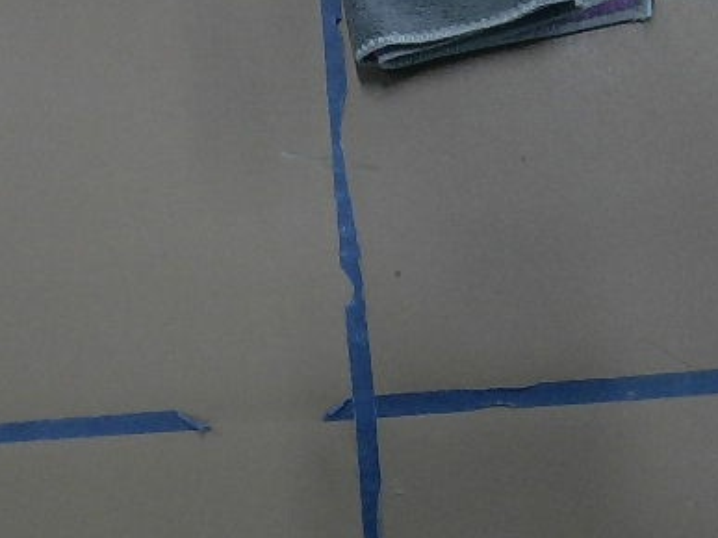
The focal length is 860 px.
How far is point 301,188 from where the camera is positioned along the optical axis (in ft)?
1.299

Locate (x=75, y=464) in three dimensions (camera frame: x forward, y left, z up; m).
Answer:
(0.414, 0.136, -0.094)

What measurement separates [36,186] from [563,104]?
0.260m

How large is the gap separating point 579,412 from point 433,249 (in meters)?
0.092

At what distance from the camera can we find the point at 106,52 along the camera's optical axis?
1.391ft

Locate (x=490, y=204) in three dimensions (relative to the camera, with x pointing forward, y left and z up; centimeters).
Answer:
(37.6, -5.8, 2.8)

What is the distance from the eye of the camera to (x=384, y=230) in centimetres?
38.6

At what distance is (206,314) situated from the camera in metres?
0.403

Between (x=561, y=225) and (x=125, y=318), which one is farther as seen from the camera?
(x=125, y=318)

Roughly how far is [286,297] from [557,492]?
144 millimetres

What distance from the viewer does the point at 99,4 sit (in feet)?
1.399

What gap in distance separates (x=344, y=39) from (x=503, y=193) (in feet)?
0.342

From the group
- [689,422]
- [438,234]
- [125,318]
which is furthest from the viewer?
[125,318]

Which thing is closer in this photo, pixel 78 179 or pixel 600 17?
pixel 600 17

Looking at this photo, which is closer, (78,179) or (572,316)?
(572,316)

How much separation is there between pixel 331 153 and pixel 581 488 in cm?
18.1

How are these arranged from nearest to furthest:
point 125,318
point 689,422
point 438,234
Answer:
point 689,422, point 438,234, point 125,318

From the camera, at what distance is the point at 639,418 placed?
35.7 centimetres

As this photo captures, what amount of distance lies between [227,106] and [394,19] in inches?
3.61

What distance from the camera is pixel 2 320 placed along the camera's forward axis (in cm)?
42.8

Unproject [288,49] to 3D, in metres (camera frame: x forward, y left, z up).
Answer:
(0.402, 0.033, 0.104)

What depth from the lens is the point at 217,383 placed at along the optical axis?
0.400 metres

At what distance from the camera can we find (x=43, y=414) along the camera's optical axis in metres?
0.419
